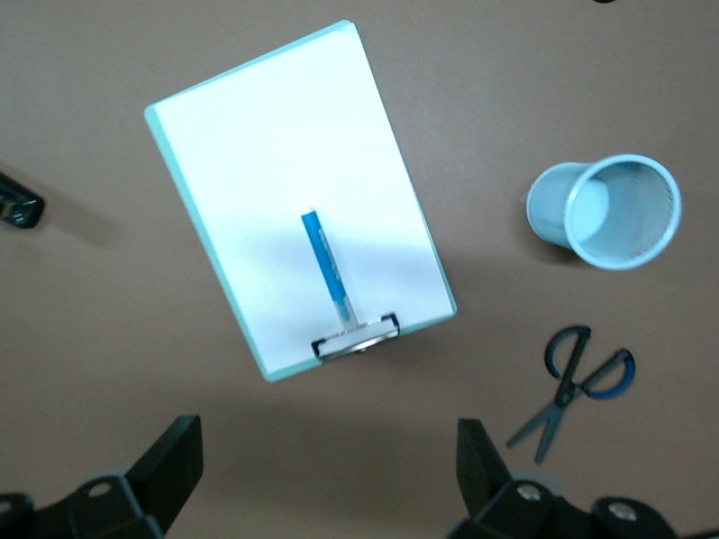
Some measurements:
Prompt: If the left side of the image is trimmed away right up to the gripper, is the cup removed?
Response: no

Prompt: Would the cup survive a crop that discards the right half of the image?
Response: no

